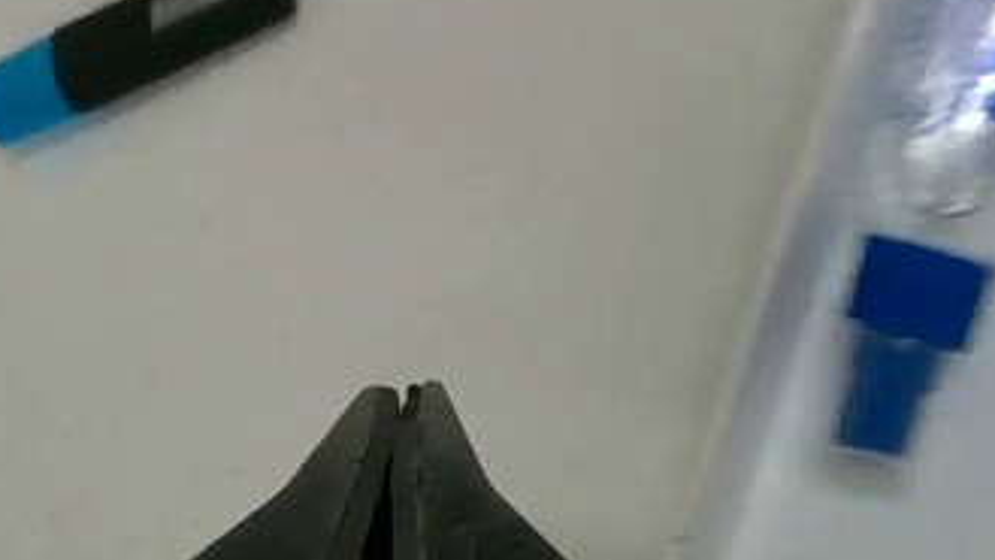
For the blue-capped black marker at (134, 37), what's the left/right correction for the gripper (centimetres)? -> left by 7.7 cm
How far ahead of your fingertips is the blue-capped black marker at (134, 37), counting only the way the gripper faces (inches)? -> 6.5 in
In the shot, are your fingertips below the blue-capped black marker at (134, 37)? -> yes
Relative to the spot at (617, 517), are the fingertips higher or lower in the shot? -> higher
